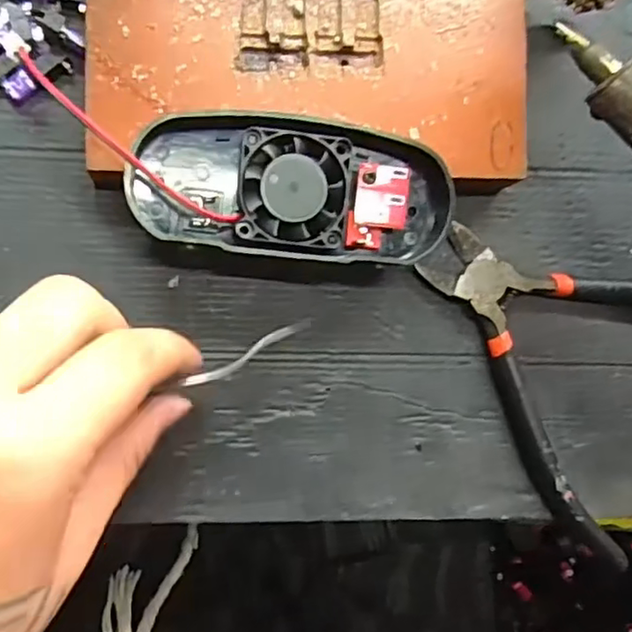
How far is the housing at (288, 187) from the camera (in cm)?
23.0
